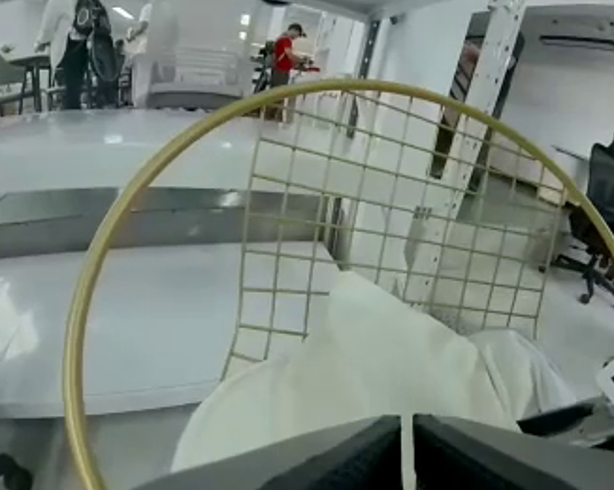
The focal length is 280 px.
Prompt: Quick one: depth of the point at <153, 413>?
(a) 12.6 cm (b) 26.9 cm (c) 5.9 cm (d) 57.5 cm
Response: (d)

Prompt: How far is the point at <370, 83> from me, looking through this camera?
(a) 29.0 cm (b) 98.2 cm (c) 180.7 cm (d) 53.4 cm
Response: (a)

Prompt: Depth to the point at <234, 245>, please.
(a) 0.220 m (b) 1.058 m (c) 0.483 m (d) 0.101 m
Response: (b)

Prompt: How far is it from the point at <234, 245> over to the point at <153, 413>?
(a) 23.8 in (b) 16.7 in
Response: (a)

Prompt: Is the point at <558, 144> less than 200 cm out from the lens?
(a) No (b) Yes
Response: (a)

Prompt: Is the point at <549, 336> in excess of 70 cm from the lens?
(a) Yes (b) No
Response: (a)

